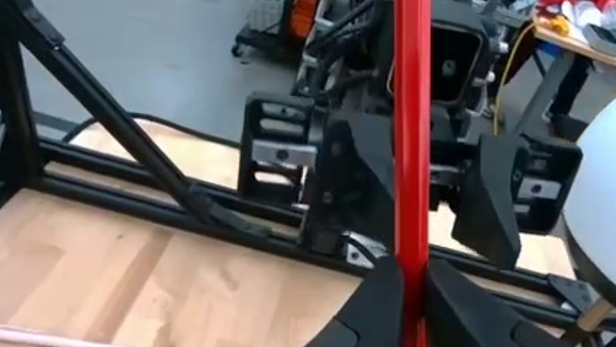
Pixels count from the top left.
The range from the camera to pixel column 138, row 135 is 52cm.
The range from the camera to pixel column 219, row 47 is 265cm.
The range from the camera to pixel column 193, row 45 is 260cm.
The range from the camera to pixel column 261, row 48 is 262cm.
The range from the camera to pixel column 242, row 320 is 51cm.
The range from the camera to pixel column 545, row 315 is 57cm.
